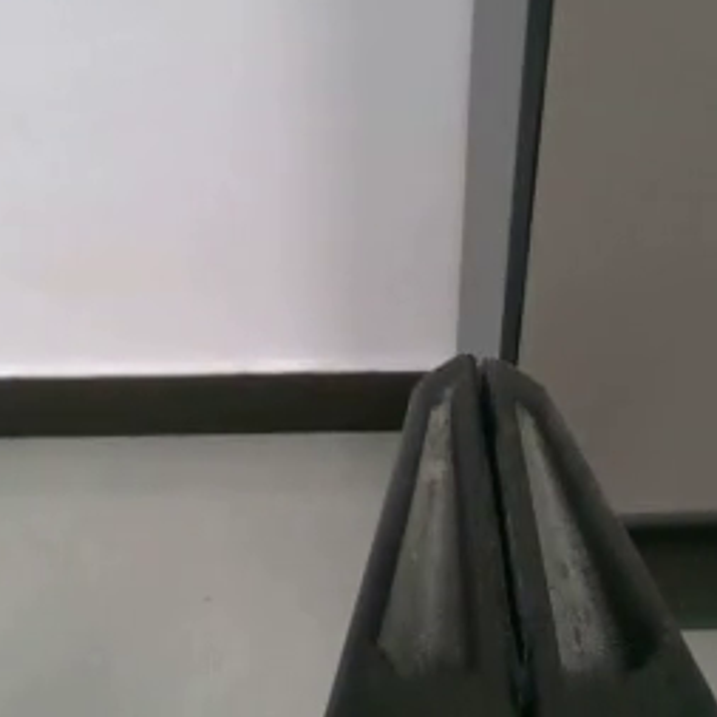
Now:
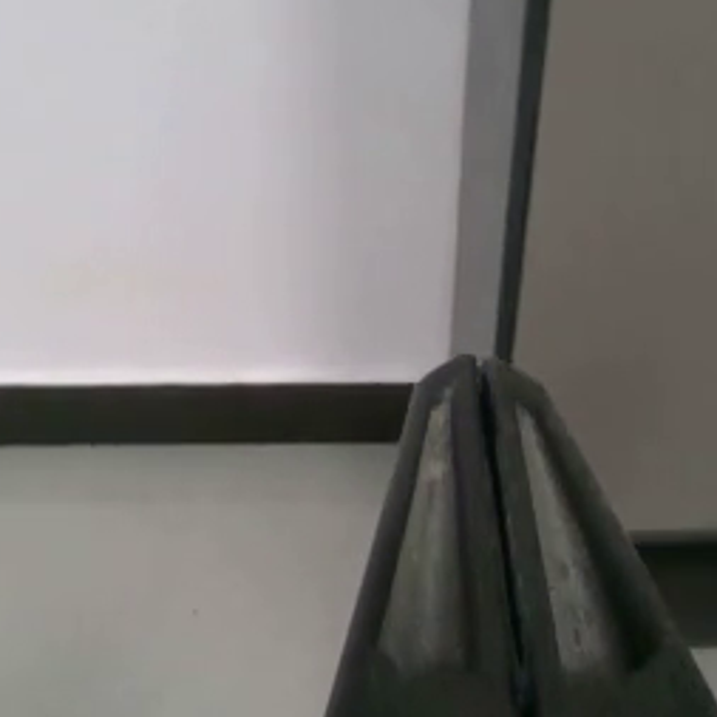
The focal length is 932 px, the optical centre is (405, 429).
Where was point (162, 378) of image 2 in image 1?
[172, 370]
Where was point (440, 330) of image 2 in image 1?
[448, 319]
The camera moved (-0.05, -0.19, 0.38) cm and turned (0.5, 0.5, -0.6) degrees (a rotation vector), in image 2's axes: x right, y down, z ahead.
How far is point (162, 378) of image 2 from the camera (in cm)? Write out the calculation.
Same point in image 1: (172, 370)
Lens distortion: small
Corrected for the turn = (172, 370) rotated by (-0.5, -0.5, 0.6) degrees = (164, 376)
Shift in x = 164 - 162 = 2 px, too small to triangulate
Depth by eye ~ 53.8 cm
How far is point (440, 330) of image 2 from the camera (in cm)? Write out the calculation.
Same point in image 1: (448, 319)
Lens distortion: small
Corrected for the turn = (448, 319) rotated by (-0.5, -0.5, 0.6) degrees = (441, 328)
Shift in y = 328 - 330 = -2 px, too small to triangulate
Depth by eye ~ 52.4 cm
